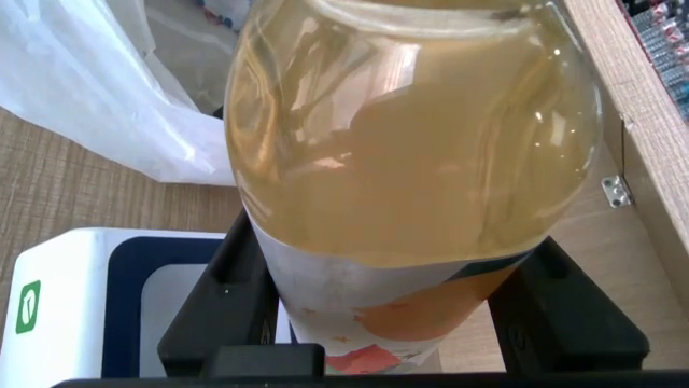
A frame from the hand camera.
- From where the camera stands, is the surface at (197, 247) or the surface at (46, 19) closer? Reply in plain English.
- Of the surface at (197, 247) and the surface at (46, 19), the one in front from the camera's view is the surface at (46, 19).
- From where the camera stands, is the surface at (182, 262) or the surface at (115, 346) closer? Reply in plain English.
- Of the surface at (182, 262) and the surface at (115, 346), the one in front from the camera's view is the surface at (115, 346).
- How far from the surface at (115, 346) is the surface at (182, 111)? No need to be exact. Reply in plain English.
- The distance from the surface at (182, 111) to the surface at (115, 346) is 11 centimeters.
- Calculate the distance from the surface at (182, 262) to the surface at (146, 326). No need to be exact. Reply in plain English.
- The distance from the surface at (182, 262) to the surface at (146, 326) is 4 centimeters.
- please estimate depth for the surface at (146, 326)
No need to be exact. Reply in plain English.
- Relative to the camera, the surface at (146, 326) sits at a depth of 17 centimeters.
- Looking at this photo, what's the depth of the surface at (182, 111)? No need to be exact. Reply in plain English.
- Along the camera's viewing axis, the surface at (182, 111) is 18 centimeters out.
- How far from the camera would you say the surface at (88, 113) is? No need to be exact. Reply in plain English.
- The surface at (88, 113) appears at a camera distance of 17 centimeters.
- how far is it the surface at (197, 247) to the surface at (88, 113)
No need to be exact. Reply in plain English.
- Taking depth into account, the surface at (197, 247) and the surface at (88, 113) are 9 centimeters apart.
